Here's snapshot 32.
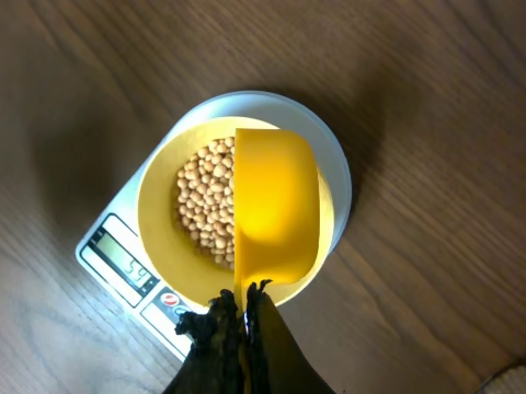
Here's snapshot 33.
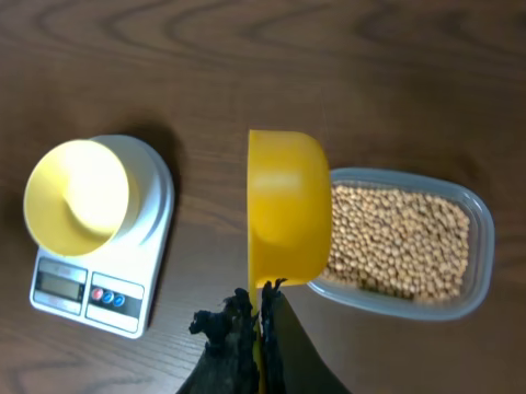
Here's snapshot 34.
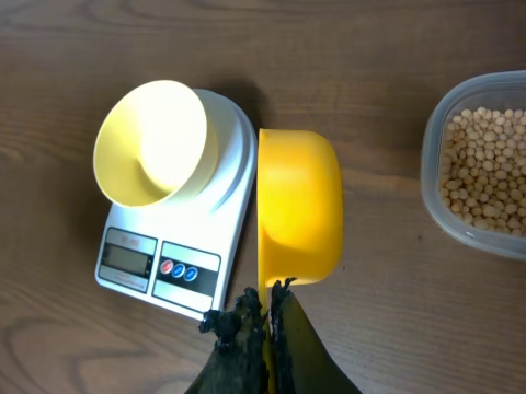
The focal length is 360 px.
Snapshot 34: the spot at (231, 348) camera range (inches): 2.7
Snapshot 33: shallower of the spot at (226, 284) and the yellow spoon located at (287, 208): yellow spoon located at (287, 208)
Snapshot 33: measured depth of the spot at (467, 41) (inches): 15.5
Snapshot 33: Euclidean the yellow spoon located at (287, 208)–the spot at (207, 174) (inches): 12.9
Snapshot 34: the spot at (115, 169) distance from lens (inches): 13.2
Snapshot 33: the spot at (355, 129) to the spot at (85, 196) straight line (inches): 12.2
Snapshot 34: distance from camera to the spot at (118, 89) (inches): 18.0
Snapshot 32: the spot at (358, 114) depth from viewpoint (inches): 11.0
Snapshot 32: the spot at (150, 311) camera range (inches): 11.6
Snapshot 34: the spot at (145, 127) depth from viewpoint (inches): 13.7
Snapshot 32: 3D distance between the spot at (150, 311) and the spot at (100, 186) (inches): 4.6
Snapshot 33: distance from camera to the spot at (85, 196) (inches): 15.2
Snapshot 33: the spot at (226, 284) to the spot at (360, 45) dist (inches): 12.4
